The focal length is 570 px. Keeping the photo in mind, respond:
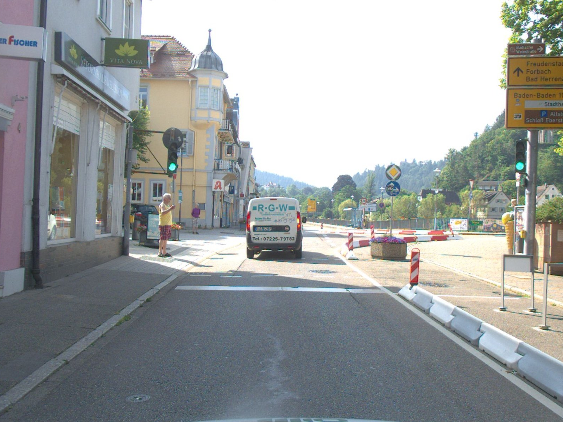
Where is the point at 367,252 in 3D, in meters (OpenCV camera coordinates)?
(3.16, 1.45, 20.94)

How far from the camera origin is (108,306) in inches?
328

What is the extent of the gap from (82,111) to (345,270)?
23.7ft

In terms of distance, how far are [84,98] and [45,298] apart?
4.95 metres

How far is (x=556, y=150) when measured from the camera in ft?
59.2

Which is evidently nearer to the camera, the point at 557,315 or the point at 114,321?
the point at 114,321

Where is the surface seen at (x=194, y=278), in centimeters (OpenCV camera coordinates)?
(-187, 138, 1216)

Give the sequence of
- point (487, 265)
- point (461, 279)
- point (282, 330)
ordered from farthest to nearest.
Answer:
1. point (487, 265)
2. point (461, 279)
3. point (282, 330)

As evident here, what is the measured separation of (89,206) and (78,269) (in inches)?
58.5

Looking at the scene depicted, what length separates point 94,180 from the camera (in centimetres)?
1285

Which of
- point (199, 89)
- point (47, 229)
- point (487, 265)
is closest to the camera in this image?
point (47, 229)

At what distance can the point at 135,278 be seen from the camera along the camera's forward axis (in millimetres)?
11595

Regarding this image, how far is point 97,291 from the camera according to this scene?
9.62 meters

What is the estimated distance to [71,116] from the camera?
11.6 m

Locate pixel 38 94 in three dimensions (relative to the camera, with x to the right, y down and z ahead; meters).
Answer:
(-4.04, -1.86, 9.39)

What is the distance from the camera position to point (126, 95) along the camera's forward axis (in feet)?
48.3

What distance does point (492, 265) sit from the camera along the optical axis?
16.4 metres

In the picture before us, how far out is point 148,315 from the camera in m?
8.06

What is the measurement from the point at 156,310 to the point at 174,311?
0.29 m

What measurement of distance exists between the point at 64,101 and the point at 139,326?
19.1 ft

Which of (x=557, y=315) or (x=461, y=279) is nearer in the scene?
(x=557, y=315)

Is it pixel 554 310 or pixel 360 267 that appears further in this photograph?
pixel 360 267

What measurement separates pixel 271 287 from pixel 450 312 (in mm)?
3879
